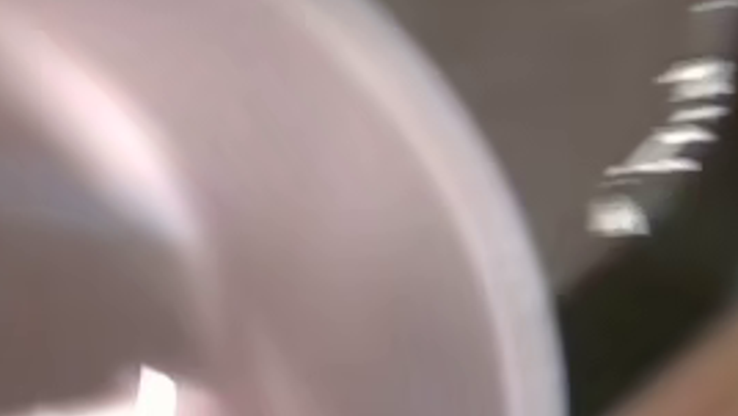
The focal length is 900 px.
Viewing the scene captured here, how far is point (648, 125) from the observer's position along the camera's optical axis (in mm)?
141

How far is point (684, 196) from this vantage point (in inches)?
5.93

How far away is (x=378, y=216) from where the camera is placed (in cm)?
12.1

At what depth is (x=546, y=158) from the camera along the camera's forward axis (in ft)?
0.433

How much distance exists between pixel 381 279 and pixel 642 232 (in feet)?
0.157

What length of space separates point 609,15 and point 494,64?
0.79 inches

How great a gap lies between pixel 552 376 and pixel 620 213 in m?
0.028

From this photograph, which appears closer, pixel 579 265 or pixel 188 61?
pixel 188 61

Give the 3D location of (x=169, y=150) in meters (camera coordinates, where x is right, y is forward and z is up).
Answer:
(-0.024, 0.105, 0.007)

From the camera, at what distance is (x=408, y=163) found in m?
0.121

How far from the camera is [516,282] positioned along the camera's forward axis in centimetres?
13.8

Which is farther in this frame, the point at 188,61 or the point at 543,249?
the point at 543,249

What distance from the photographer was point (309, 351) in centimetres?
12.2

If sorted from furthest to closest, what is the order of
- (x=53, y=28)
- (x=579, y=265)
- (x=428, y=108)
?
(x=579, y=265)
(x=428, y=108)
(x=53, y=28)

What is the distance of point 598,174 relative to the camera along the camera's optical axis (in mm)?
139

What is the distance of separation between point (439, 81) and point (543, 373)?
2.19 inches

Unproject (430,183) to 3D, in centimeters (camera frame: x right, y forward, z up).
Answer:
(0.8, 12.3, 0.3)

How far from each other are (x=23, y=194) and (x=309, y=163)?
0.036 metres

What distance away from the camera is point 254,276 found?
0.378 feet

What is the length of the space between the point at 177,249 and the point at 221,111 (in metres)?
0.018

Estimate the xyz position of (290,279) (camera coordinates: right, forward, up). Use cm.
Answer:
(-1.1, 11.8, -0.9)

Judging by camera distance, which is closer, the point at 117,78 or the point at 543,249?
the point at 117,78

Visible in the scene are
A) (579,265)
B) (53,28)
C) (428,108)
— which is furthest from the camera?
(579,265)
